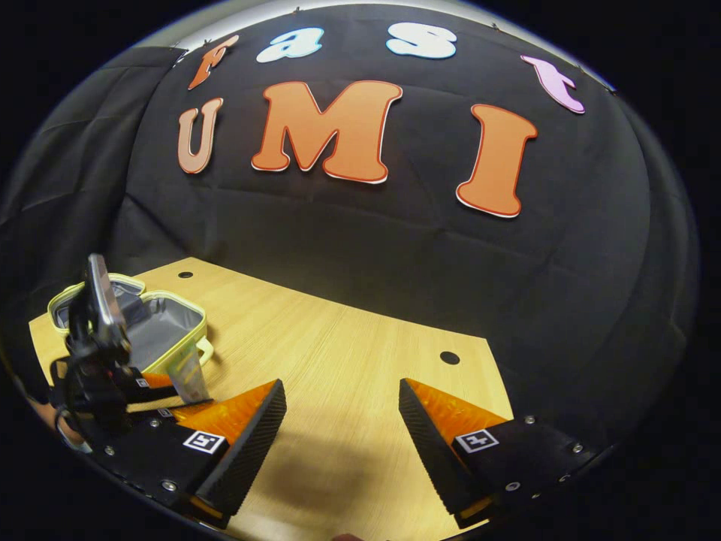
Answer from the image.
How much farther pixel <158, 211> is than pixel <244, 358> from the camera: 29.1 centimetres.
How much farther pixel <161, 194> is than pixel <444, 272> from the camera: 9.8 centimetres.
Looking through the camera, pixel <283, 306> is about 62.3 centimetres away.
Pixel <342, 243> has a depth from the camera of 60.5 centimetres.
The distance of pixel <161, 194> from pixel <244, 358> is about 79.8 centimetres.
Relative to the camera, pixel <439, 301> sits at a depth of 61.3 centimetres.
